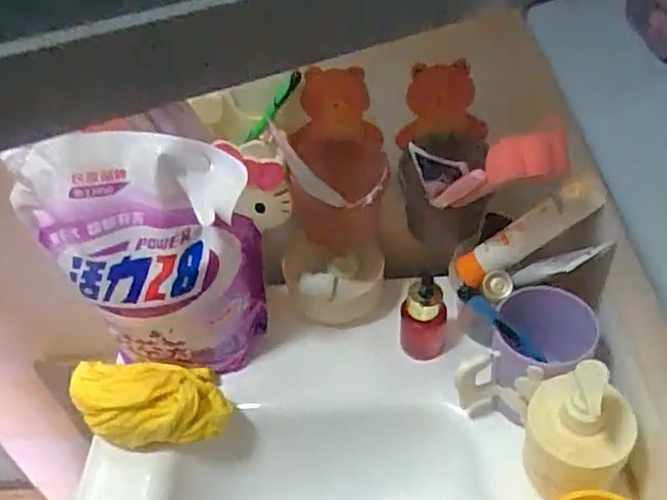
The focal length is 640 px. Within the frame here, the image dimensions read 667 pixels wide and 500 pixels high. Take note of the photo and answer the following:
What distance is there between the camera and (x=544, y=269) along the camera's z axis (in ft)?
1.930

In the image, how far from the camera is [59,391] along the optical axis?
0.920m

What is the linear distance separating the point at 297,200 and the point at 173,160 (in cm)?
14.5

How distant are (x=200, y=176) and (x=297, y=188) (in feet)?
0.377

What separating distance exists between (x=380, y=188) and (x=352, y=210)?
3.5 centimetres

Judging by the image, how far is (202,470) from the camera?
2.037ft

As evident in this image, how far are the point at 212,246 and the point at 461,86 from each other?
0.867ft

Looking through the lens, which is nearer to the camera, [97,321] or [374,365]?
[374,365]

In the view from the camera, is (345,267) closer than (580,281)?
No

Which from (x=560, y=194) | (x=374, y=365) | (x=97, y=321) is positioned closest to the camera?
(x=560, y=194)

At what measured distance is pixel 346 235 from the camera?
2.179ft

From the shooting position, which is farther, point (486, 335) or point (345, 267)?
point (345, 267)

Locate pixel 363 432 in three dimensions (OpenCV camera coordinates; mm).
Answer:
(30, 181, 632)

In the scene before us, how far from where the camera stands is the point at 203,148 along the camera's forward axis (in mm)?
508

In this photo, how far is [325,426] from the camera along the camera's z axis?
635 millimetres

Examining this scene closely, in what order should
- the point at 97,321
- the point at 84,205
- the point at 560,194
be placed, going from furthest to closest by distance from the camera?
the point at 97,321 → the point at 560,194 → the point at 84,205

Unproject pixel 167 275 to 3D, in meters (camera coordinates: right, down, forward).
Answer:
(-0.142, 0.022, 0.557)

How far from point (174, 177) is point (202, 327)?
6.07 inches

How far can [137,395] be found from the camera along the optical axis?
1.873ft

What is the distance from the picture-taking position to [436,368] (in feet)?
2.096

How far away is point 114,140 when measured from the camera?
1.670 ft

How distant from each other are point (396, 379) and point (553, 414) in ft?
0.609

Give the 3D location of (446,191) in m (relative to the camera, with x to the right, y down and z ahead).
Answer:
(0.103, -0.053, 0.579)
